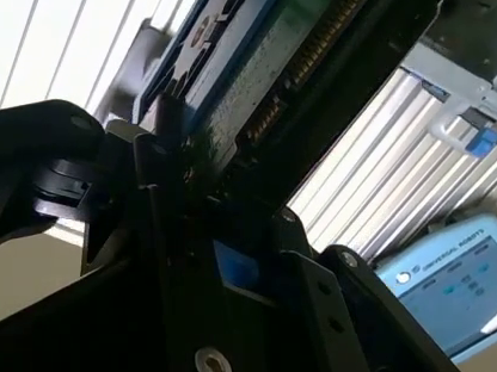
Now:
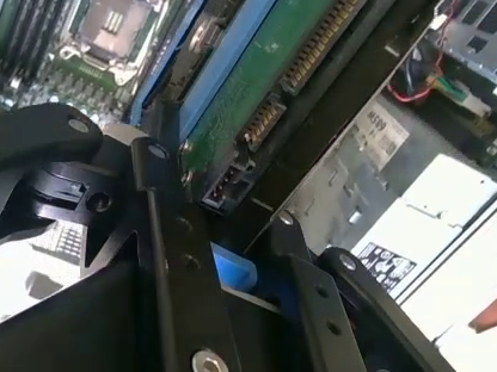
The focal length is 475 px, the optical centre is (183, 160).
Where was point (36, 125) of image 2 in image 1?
on the gripper
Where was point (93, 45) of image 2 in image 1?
out of view
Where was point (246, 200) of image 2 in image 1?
moved
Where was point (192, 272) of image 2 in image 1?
on the gripper
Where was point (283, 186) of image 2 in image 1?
moved
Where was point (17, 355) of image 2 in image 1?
on the gripper
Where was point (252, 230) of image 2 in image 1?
moved
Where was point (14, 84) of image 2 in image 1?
out of view
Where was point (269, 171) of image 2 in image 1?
moved
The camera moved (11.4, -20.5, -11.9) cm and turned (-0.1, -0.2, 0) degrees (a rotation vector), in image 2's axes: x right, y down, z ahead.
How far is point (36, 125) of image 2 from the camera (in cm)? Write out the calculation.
Match in image 1: it moves with the camera, so can't triangulate
Depth ≈ 10.0 cm
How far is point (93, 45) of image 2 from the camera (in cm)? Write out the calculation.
Match in image 1: out of view, so can't triangulate
Depth ≈ 44.1 cm
